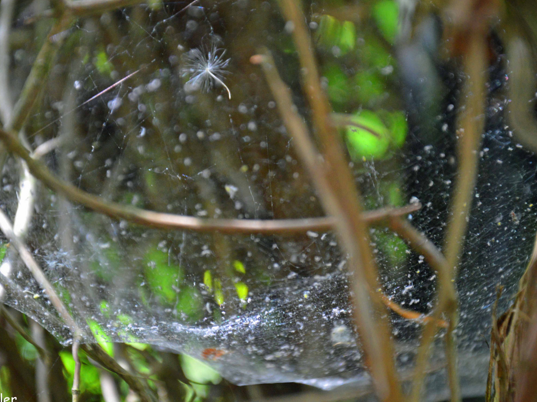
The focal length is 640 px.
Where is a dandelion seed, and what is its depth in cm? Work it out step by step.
Position in the image: (205, 69)
Opposite edges: (181, 61), (226, 74)
Apparent size = √((226 - 181)² + (74 - 61)²) = 47 px
Actual size ≈ 1.9 cm
Distance from the camera = focal length × actual size / apparent size = 640 × 1.9 / 47 = 25.9 cm
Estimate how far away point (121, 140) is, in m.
0.266
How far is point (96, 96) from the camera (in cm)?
26.3
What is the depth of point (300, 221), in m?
0.249
